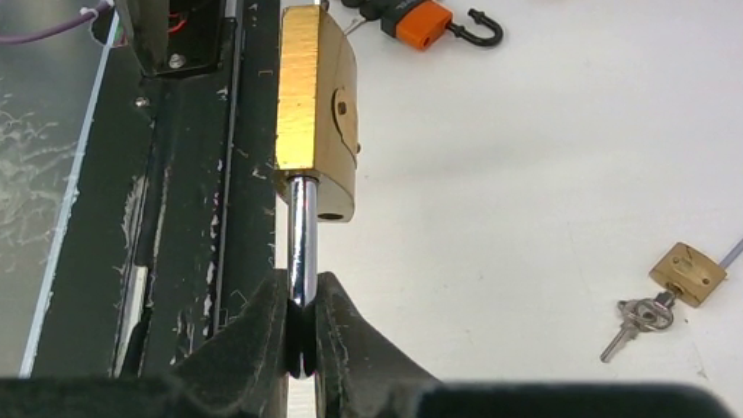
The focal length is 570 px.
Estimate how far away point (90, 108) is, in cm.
49.9
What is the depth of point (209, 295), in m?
0.382
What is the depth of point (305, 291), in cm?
12.0
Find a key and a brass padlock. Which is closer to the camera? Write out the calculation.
Key: at (643, 314), depth ≈ 32.0 cm
Brass padlock: at (318, 113), depth ≈ 12.3 cm
Comparison: 12.3 < 32.0
Closer to the camera: brass padlock
